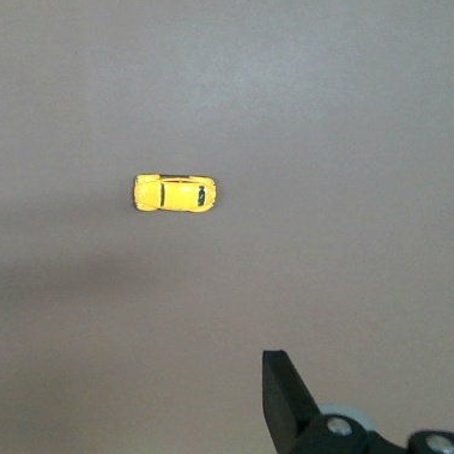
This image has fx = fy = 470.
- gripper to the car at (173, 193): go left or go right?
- Right.
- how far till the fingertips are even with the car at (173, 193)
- About 436 millimeters.
